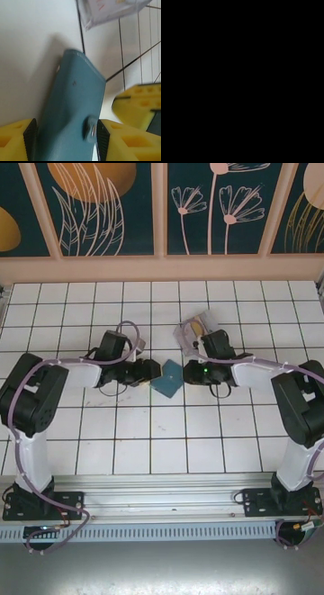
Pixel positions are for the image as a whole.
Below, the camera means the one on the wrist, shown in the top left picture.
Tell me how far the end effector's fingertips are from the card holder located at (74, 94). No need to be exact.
0.02 m.

